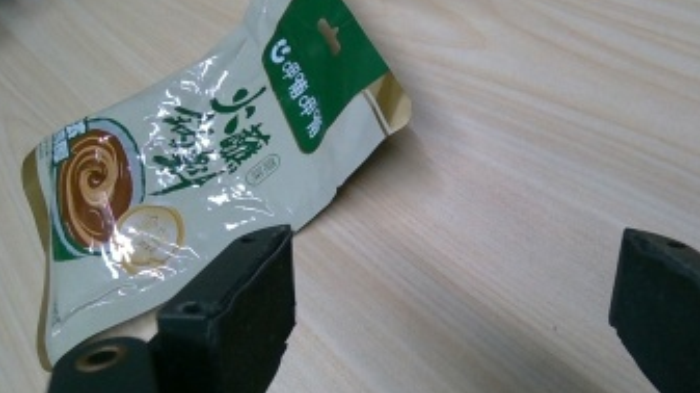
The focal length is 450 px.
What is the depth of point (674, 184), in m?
0.142
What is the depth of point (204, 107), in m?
0.209
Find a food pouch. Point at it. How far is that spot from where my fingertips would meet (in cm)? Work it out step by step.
Where the fingertips would meet: pixel (444, 244), depth: about 11.2 cm
Food pouch: pixel (217, 159), depth: about 19.5 cm
Forward = object depth - fingertip depth = 19.5 - 11.2 = 8.3 cm
Right of the fingertips: about -9.2 cm
Down from the fingertips: about -3.2 cm
Straight-line distance = sqrt(forward^2 + right^2 + down^2) = sqrt(8.3^2 + (-9.2)^2 + (-3.2)^2) = 12.8 cm
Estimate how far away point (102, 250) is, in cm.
18.1
